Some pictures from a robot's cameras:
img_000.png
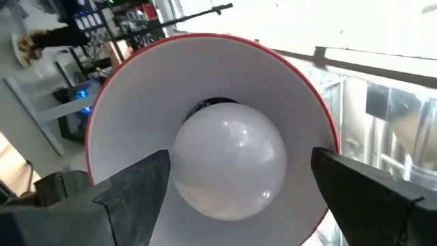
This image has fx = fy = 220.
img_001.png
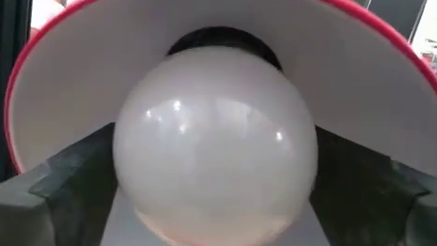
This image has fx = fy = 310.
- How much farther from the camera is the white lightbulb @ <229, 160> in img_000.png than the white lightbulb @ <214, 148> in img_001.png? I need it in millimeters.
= 33
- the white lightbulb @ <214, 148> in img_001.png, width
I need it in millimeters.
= 50
